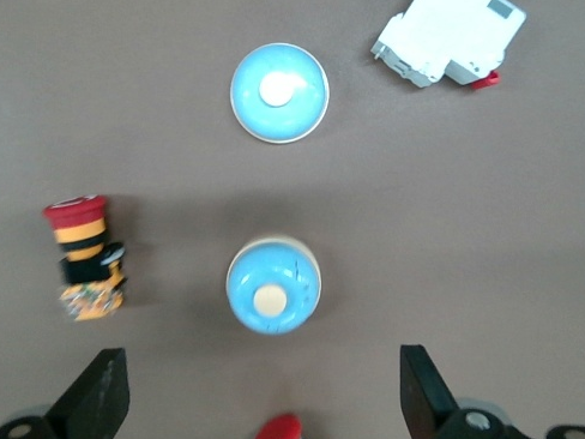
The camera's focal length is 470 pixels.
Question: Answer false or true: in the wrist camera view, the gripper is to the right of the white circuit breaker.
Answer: false

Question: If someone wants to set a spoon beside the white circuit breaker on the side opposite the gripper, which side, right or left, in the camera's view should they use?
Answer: right

